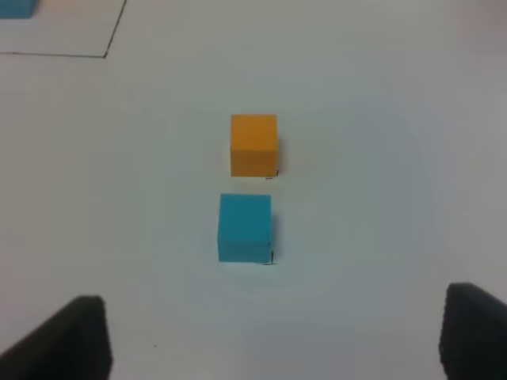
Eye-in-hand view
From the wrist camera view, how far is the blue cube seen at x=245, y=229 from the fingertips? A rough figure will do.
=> ~246 millimetres
